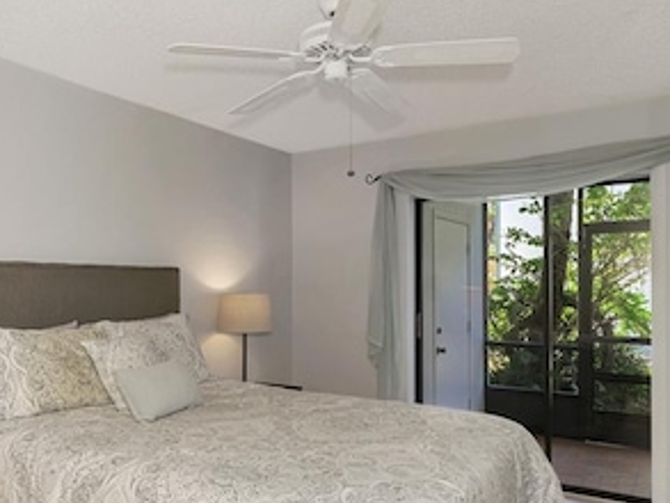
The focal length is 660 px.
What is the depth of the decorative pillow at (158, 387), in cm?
280.9
